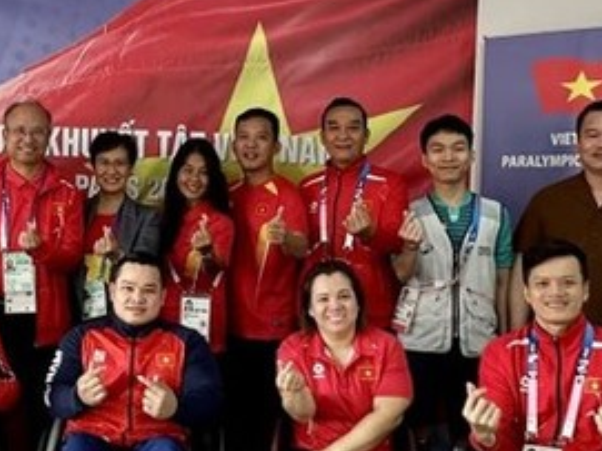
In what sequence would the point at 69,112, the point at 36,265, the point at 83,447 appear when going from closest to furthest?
the point at 83,447 → the point at 36,265 → the point at 69,112

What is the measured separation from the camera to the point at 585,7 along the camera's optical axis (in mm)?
5072

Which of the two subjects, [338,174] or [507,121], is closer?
[338,174]

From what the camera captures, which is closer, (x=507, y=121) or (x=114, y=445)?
(x=114, y=445)

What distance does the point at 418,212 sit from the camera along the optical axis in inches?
144

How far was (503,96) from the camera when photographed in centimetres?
477

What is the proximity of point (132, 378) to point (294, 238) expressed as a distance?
0.82m

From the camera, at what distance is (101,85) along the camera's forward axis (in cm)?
447

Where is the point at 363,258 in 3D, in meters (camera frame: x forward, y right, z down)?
(3.70, 0.20, 0.12)

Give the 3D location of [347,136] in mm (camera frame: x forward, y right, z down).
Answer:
(3786, 149, -307)

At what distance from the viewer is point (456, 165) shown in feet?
11.9

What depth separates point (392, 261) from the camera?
375 cm

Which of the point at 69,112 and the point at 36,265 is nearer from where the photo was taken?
the point at 36,265

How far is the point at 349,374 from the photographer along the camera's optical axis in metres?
3.05

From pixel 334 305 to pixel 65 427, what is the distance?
34.3 inches

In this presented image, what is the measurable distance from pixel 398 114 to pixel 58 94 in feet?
4.92

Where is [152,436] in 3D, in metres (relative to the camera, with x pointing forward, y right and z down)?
(2.97, -0.43, 0.62)

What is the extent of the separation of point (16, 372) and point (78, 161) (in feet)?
3.90

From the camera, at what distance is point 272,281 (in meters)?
3.72

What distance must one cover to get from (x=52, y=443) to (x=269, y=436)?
677 millimetres

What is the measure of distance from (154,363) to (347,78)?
6.91 feet

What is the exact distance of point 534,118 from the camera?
15.5 ft

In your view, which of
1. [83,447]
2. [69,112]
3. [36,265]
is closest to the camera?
[83,447]
